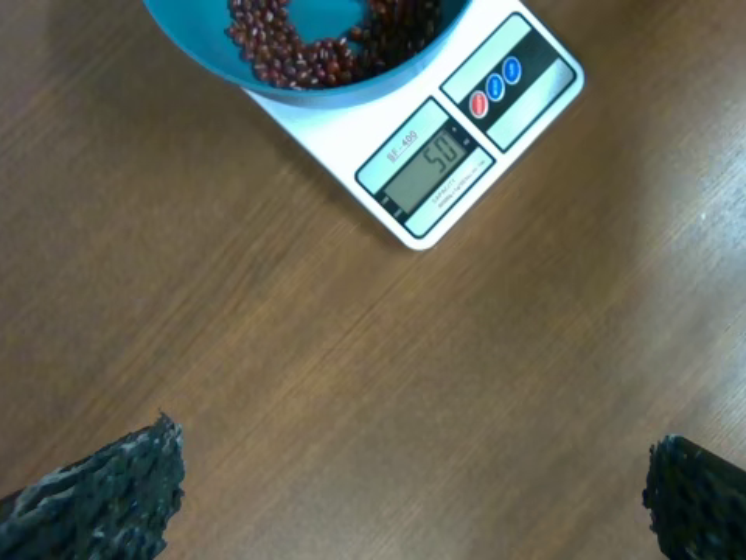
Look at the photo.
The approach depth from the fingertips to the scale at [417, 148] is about 0.23 m.
